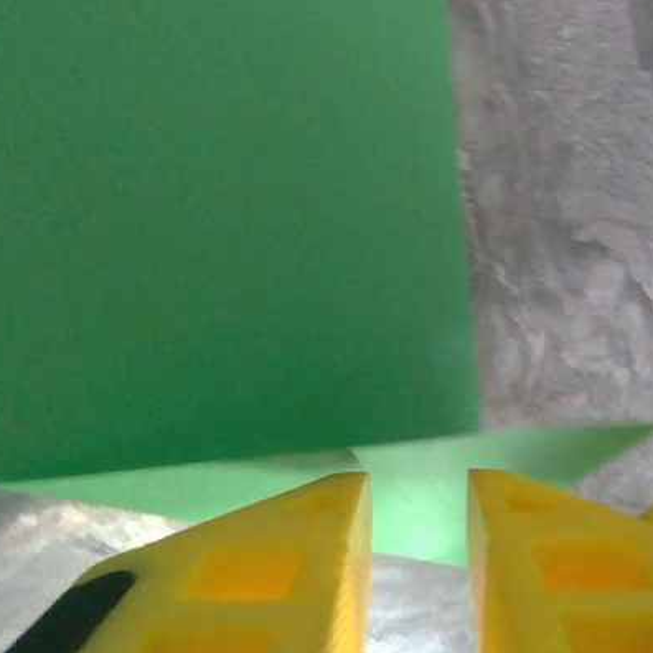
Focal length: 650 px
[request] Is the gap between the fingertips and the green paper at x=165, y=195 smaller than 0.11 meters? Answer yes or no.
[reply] Yes
